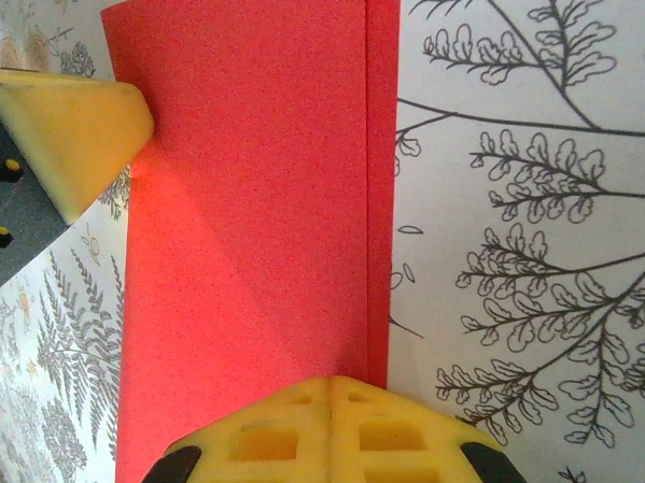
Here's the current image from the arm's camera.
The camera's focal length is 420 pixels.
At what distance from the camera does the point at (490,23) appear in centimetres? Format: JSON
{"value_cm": 6.3}

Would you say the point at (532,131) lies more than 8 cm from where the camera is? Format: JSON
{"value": false}

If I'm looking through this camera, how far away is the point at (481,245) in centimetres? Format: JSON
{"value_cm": 6.9}

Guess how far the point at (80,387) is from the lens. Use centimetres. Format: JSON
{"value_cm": 21.0}

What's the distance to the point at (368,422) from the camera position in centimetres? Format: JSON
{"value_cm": 7.1}

